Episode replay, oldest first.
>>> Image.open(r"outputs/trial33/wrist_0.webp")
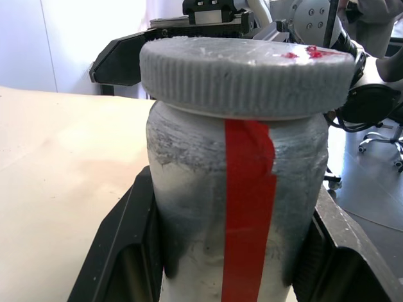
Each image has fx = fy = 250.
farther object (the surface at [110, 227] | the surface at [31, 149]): The surface at [31, 149].
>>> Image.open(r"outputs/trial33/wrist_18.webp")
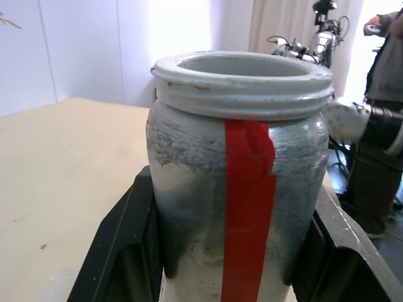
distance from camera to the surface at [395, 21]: 0.960 meters.
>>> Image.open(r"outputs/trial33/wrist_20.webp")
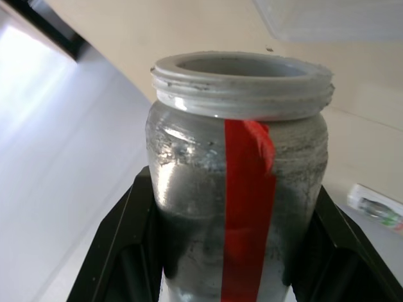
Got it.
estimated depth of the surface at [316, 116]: 0.060 meters.
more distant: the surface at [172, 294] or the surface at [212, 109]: The surface at [172, 294].
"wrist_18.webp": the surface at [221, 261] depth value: 0.062 meters.
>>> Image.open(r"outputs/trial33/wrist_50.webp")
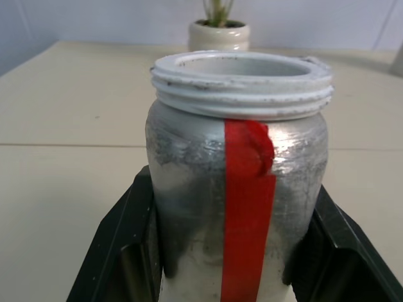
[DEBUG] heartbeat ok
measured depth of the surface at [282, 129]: 0.055 meters.
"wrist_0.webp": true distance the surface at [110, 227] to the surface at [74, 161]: 0.326 meters.
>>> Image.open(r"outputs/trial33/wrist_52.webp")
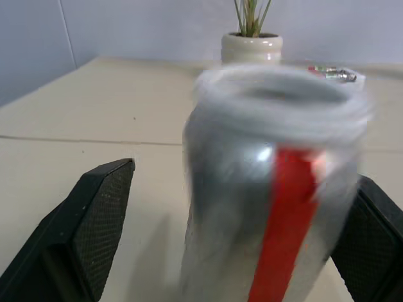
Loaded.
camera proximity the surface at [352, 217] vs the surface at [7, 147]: The surface at [352, 217].
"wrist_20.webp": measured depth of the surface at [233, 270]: 0.063 meters.
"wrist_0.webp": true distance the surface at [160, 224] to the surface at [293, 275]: 0.040 meters.
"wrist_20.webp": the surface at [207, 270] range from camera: 0.064 meters.
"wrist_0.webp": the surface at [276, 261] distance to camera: 0.063 meters.
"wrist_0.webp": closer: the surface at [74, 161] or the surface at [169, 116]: The surface at [169, 116].
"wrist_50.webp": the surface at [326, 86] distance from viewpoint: 0.057 meters.
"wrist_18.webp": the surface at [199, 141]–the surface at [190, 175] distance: 0.008 meters.
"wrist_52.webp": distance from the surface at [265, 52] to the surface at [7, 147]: 0.359 meters.
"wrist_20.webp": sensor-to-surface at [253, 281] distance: 0.065 meters.
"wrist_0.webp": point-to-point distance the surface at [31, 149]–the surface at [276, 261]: 0.414 meters.
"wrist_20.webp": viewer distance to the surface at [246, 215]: 0.057 meters.
